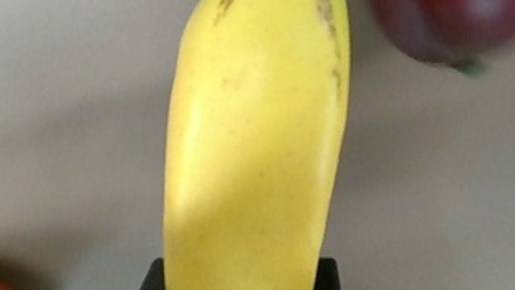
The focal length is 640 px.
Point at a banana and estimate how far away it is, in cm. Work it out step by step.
Pixel: (259, 96)
Edges: (166, 170), (331, 186)
Span in the image = √((331 - 166)² + (186 - 170)²) = 166 px
Physical span ≈ 3.4 cm
Distance from the camera = focal length × physical span / span in the image = 640 × 3.4 / 166 = 13.1 cm
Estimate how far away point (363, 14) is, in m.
0.21
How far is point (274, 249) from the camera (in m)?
0.13
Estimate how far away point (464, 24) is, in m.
0.15
